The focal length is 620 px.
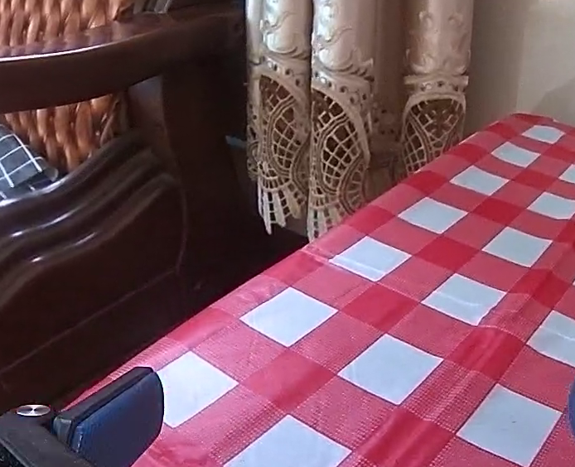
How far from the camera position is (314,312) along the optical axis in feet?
0.928

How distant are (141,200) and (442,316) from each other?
0.432 m

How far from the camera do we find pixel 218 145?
0.660 metres

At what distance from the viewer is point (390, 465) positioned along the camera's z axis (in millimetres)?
204

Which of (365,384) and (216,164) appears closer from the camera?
(365,384)

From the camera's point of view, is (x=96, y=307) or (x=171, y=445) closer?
(x=171, y=445)

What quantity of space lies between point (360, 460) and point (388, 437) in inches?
0.60

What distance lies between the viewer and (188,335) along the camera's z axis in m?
0.270

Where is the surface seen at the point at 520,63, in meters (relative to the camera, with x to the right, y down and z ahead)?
(0.224, -0.167, 0.557)

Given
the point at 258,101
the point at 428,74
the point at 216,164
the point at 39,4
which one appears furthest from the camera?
the point at 39,4

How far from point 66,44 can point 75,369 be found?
1.027 ft

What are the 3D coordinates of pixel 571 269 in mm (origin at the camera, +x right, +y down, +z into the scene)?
(151, 20, 307)

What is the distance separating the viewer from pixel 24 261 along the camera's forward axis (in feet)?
1.827

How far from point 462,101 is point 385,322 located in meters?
0.353

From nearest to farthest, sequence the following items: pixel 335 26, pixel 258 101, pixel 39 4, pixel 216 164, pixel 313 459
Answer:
pixel 313 459, pixel 335 26, pixel 258 101, pixel 216 164, pixel 39 4

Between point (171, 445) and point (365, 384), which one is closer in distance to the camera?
point (171, 445)

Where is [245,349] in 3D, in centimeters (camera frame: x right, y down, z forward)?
(-1.8, 4.9, 26.1)

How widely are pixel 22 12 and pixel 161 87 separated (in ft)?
1.118

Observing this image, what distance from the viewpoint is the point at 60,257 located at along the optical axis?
1.880 ft

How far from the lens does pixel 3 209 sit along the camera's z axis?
0.562 metres

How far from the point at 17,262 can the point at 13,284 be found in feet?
0.079

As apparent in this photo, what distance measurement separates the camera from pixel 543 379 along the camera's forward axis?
0.236 metres

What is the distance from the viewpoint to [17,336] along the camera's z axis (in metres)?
0.543
